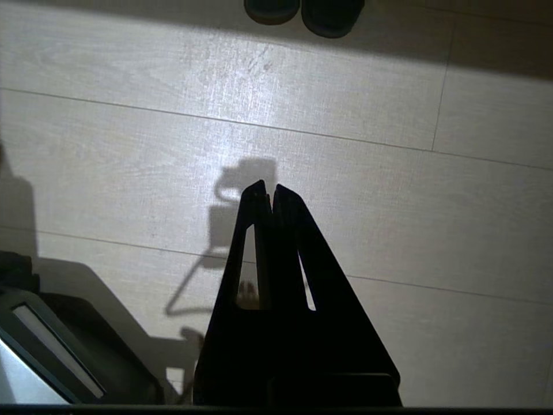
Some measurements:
> Could you figure out which of point column 497, row 301 and point column 8, row 76 is farther away? Use a full sentence.
Between point column 497, row 301 and point column 8, row 76, the object deeper in the scene is point column 497, row 301.
> point column 463, row 317 further than 40 inches from cam
Reply YES or NO.
NO
> Find the distance between point column 213, row 169 and the camera. Use a full sentence.
Looking through the camera, point column 213, row 169 is about 20.4 inches away.
> Point column 8, row 76 is how far from point column 213, row 169? Use a full sentence.
Point column 8, row 76 lies at a distance from point column 213, row 169 of about 12.4 inches.
> Estimate the distance between the camera and point column 16, row 225. Use a full sentence.
From the lens, point column 16, row 225 is about 19.6 inches away.
> i need the depth for point column 181, row 385
Use a full sentence.
The distance from the camera to point column 181, row 385 is 21.1 inches.
> What's the range from the camera to point column 491, row 229? Use a full sentence.
The image puts point column 491, row 229 at a depth of 22.1 inches.
> Estimate the true distance between point column 497, row 301 and point column 16, row 225. Use a full sentence.
The distance separating point column 497, row 301 and point column 16, row 225 is roughly 27.8 inches.
